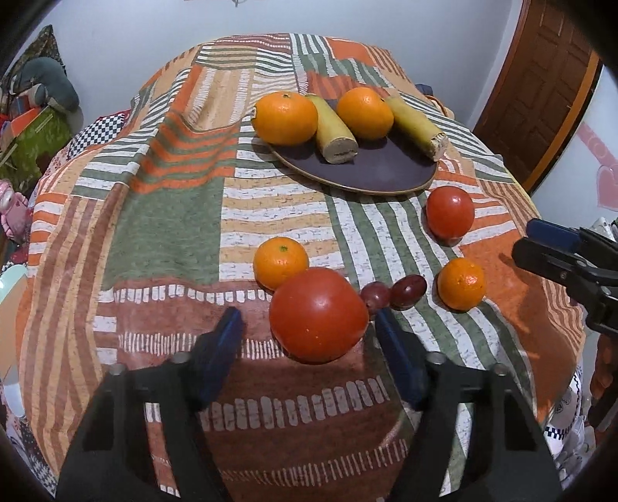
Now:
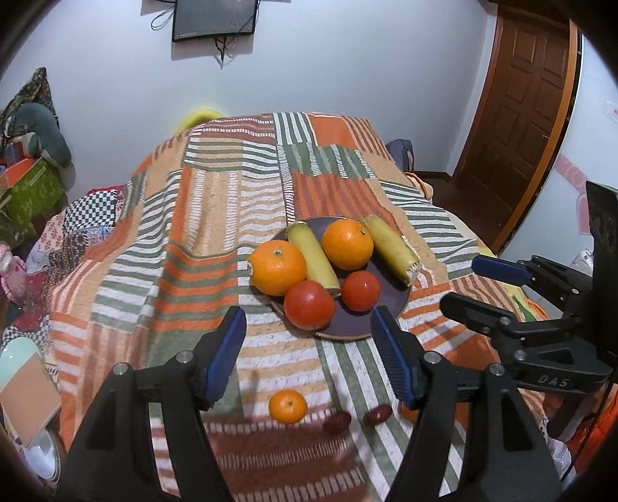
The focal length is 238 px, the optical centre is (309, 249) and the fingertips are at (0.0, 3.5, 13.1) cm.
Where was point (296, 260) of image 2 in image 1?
[306, 105]
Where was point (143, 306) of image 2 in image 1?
[128, 164]
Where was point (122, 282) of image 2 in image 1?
[113, 155]
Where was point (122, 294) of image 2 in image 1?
[110, 166]
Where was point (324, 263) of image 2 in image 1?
[338, 121]
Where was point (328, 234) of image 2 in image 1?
[344, 99]
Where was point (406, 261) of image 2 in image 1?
[430, 131]
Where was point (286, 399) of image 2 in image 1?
[279, 243]
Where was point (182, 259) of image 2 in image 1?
[181, 129]
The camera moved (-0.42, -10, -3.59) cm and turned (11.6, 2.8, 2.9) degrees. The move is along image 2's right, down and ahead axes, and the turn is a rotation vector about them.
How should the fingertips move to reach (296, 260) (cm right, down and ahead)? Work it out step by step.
Match in image 1: (306, 105)
Lens distortion: too large to triangulate
Estimated depth: about 24.6 cm
Right of the camera = (x - centre x) * depth / focal length = (296 - 309) * 24.6 / 238 = -1.3 cm
Down from the camera = (y - centre y) * depth / focal length = (260 - 249) * 24.6 / 238 = 1.1 cm
Offset = (right, down, depth) - fingertips = (-1.3, 1.1, 24.6) - (0.0, 3.5, 13.1) = (-1.3, -2.4, 11.5) cm
Is that point where the fingertips would close? no
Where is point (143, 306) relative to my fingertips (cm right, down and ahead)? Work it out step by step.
Match in image 1: (128, 164)
Lens distortion: too large to triangulate
Estimated depth: about 20.7 cm
Right of the camera: about -18.1 cm
Down from the camera: about 6.2 cm
Offset = (right, down, depth) - fingertips = (-18.1, 6.2, 20.7) - (0.0, 3.5, 13.1) = (-18.1, 2.7, 7.6) cm
Is that point where the fingertips would close? no
